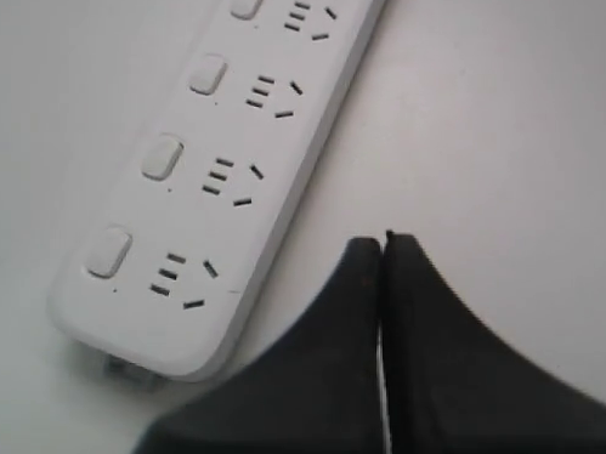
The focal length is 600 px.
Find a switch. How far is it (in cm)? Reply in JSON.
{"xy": [165, 152], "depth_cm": 24.7}
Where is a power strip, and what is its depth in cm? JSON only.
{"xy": [157, 289], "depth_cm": 22.4}
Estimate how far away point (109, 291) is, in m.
0.223
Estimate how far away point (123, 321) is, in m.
0.219
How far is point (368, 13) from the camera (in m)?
0.284
